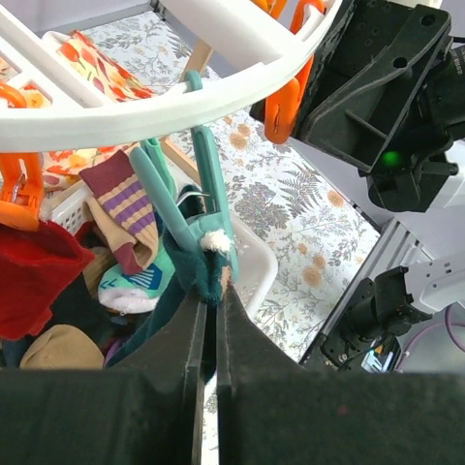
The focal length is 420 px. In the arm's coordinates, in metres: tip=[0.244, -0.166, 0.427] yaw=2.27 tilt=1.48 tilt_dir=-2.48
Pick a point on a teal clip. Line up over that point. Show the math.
Teal clip: pixel (187, 232)
Going straight down, the gripper lands at: (70, 444)
Error right in the image: about -0.020 m (as if seen from straight overhead; perspective puts the point's pixel right of the landing spot)
Error up in the image: about 0.001 m
Image right, in the arm's axes = (cos(yaw), sin(yaw)) = (cos(2.27), sin(2.27)) = (-0.644, 0.765)
Image up, in the arm's axes = (-sin(yaw), cos(yaw)) = (-0.765, -0.644)
Move = error right * image right + error up * image up = -0.020 * (-0.644, 0.765) + 0.001 * (-0.765, -0.644) = (0.012, -0.016) m
Goal = tip + move = (0.244, -0.166) + (0.012, -0.016) = (0.256, -0.182) m
Distance to move = sqrt(0.012^2 + (-0.016)^2) = 0.02000 m
Lined up before the move (within 0.02 m)? 0.02000 >= 0.02, so no
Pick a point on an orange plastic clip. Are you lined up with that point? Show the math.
Orange plastic clip: pixel (290, 99)
Going straight down, the gripper lands at: (70, 444)
Error right in the image: about 0.037 m
Error up in the image: about 0.113 m
Image right, in the arm's axes = (cos(yaw), sin(yaw)) = (cos(2.27), sin(2.27)) = (-0.644, 0.765)
Image up, in the arm's axes = (-sin(yaw), cos(yaw)) = (-0.765, -0.644)
Move = error right * image right + error up * image up = 0.037 * (-0.644, 0.765) + 0.113 * (-0.765, -0.644) = (-0.110, -0.044) m
Goal = tip + move = (0.244, -0.166) + (-0.110, -0.044) = (0.134, -0.210) m
Distance to move = sqrt((-0.110)^2 + (-0.044)^2) = 0.118 m
Lined up (within 0.02 m)? 0.118 >= 0.02, so no
